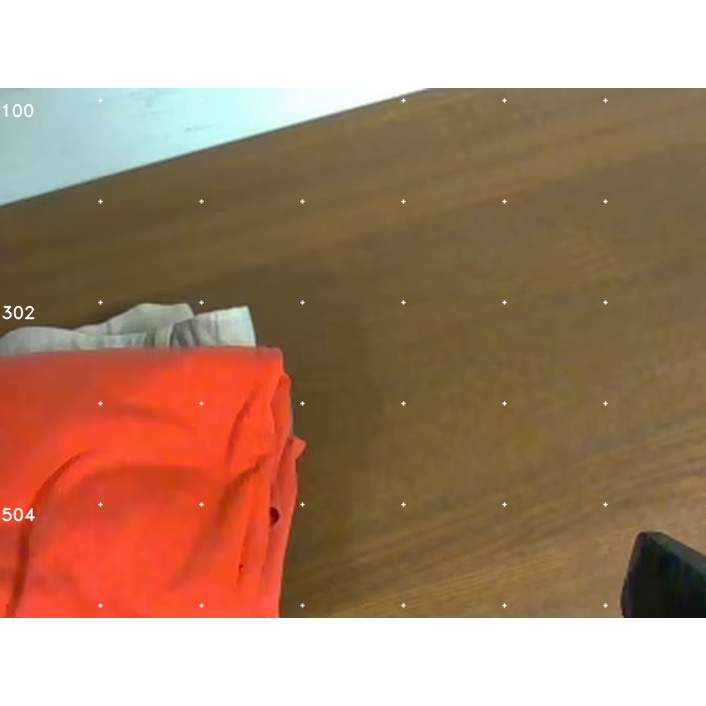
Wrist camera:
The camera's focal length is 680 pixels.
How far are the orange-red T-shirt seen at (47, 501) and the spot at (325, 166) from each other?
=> roughly 15.7 inches
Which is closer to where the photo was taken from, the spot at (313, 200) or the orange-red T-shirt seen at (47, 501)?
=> The orange-red T-shirt seen at (47, 501), by the look of it.
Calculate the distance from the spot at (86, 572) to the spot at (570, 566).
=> Best guess: 11.5 inches.
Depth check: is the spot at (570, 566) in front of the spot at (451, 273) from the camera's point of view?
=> yes
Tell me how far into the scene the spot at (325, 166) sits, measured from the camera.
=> Somewhere near 24.1 inches.
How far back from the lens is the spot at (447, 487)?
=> Close to 18.4 inches.
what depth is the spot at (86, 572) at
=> Roughly 12.0 inches.
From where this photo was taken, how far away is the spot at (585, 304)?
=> It's about 20.9 inches away.
